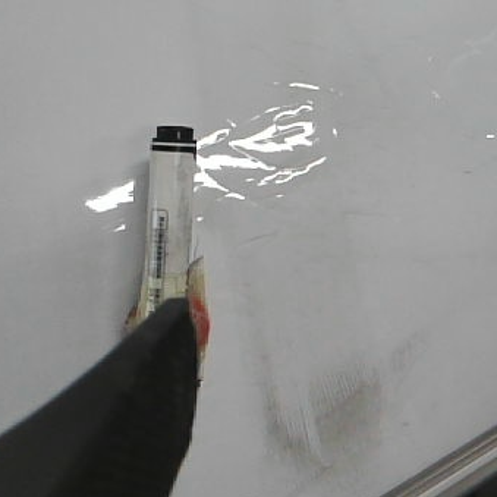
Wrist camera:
Prompt: Figure out whether the whiteboard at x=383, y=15 lies left or right of the hand. Reply in plain English.
Response: To line up with the whiteboard, the gripper must shift right.

